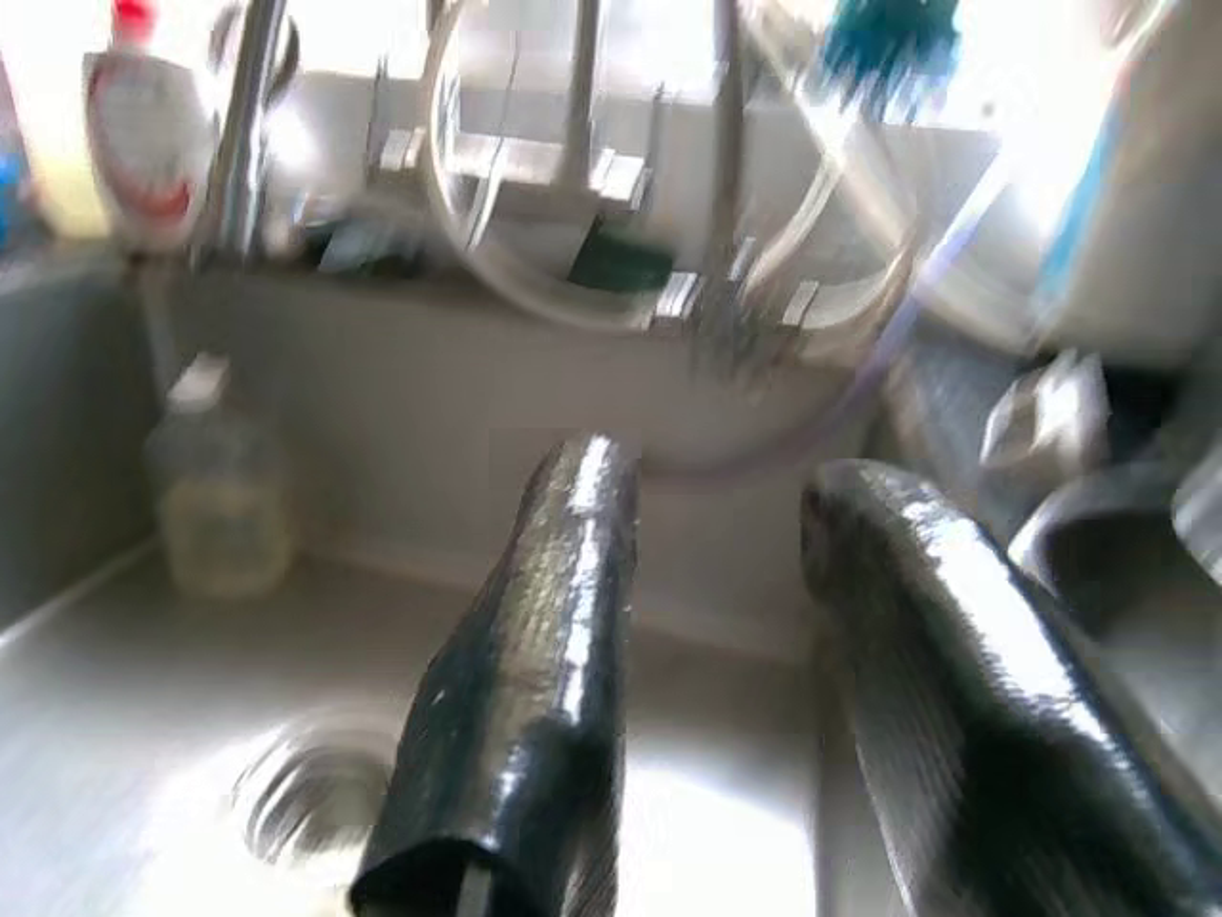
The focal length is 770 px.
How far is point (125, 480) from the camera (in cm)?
57.0
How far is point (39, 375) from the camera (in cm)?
49.5
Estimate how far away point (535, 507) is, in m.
0.077
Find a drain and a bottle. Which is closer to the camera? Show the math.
Drain: pixel (308, 801), depth ≈ 42.0 cm
Bottle: pixel (218, 469), depth ≈ 52.5 cm
Compare the depths: 42.0 < 52.5
Closer: drain
